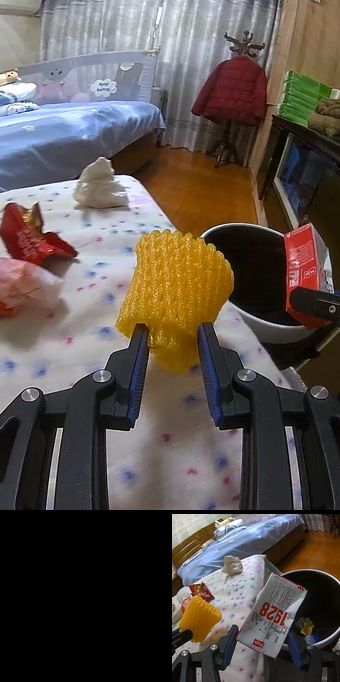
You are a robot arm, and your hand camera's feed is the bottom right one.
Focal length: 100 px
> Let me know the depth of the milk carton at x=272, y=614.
The depth is 0.090 m.
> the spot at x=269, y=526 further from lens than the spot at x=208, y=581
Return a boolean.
True
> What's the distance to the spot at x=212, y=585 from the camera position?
Somewhere near 0.358 m.
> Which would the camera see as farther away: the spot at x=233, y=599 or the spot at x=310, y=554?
That's the spot at x=310, y=554.
